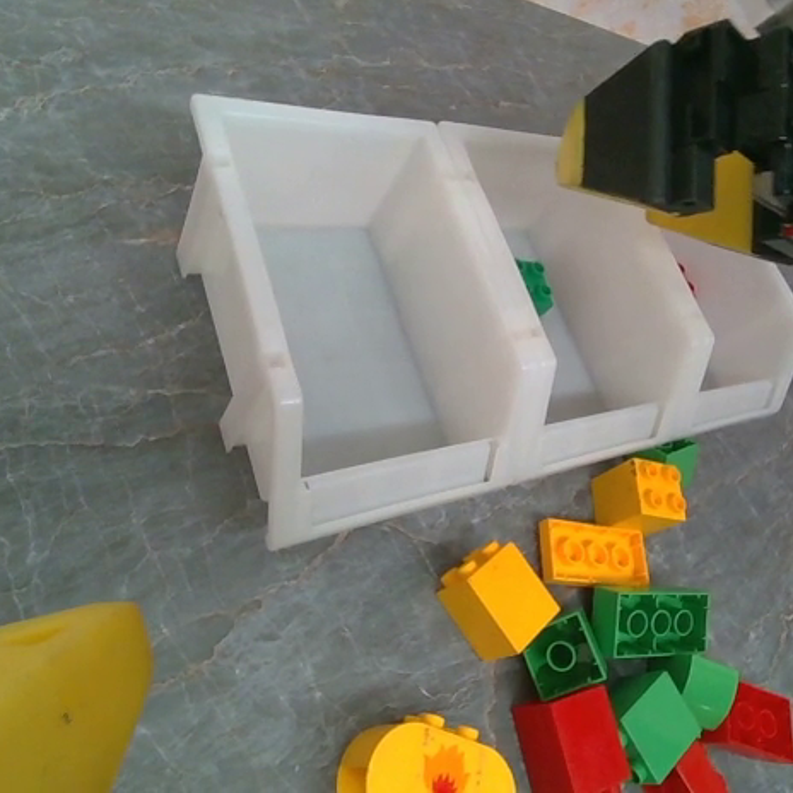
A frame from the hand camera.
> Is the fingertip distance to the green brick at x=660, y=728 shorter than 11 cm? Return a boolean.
false
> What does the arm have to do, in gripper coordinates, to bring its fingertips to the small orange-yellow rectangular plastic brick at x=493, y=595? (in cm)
0.9 cm right, 13.7 cm down, 15.4 cm forward
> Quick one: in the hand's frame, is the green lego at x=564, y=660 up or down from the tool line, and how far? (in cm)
17.9 cm down
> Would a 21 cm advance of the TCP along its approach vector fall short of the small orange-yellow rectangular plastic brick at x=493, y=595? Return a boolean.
false
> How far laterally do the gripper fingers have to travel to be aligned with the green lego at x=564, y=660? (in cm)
4.4 cm right
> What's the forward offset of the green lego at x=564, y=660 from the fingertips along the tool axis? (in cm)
15.6 cm
